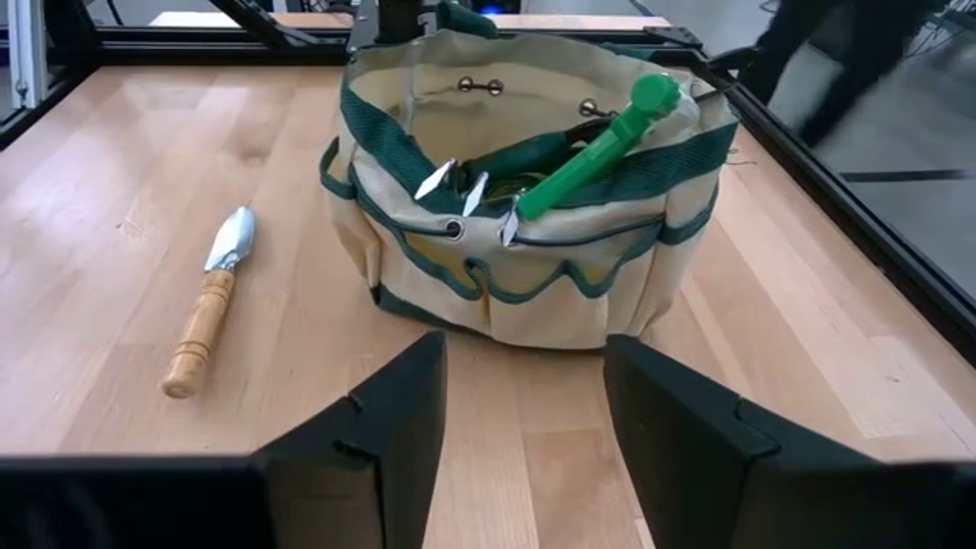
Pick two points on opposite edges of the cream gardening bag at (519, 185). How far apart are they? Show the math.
Actual size: about 17.6 cm
Opposite edges: (338, 135), (698, 235)
Apparent size = sqrt((698 - 338)^2 + (235 - 135)^2) = 374 px
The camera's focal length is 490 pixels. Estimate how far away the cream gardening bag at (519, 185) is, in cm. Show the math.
Depth = focal length * actual size / apparent size = 490 * 17.6 / 374 = 23.1 cm
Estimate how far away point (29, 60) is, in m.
0.493
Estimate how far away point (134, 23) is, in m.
0.627
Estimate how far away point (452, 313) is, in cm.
27.6
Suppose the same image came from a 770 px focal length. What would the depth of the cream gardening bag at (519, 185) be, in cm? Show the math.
Depth = focal length * actual size / apparent size = 770 * 17.6 / 374 = 36.2 cm
